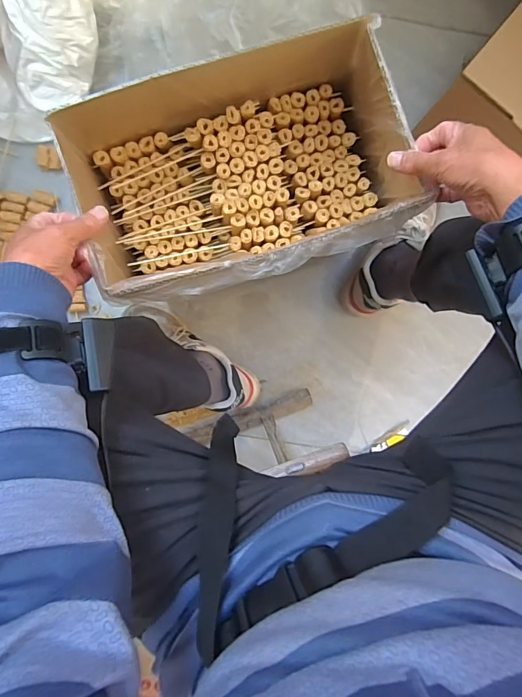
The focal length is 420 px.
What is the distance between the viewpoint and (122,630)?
0.256 meters

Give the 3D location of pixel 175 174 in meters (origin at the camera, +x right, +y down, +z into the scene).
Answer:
(-0.113, -0.230, 0.538)

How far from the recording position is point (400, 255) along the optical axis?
0.646 meters

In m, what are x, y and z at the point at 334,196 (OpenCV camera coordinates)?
(0.100, -0.209, 0.558)

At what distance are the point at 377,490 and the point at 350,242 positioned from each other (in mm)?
255

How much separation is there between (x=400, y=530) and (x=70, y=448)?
0.265 metres

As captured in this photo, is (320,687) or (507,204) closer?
(320,687)

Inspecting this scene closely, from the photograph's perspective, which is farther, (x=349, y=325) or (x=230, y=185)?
(x=349, y=325)

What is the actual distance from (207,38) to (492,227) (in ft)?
1.734

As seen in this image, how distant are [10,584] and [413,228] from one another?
0.652 m

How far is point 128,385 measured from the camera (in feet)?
1.628

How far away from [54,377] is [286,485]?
0.234m

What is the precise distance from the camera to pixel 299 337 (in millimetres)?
804

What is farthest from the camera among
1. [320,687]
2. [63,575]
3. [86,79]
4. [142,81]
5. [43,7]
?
[86,79]

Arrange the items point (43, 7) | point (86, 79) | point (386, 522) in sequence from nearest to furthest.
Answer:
point (386, 522) → point (43, 7) → point (86, 79)

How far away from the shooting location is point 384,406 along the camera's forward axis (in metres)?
0.812

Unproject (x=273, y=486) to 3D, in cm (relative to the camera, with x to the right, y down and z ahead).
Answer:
(1.2, 13.4, 41.9)

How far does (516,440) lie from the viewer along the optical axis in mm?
369

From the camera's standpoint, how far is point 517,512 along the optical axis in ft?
1.237

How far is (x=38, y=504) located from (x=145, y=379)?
9.75 inches

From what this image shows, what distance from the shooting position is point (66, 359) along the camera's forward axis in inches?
14.10

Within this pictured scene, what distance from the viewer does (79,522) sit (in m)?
0.294

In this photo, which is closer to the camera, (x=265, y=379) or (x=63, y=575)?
(x=63, y=575)
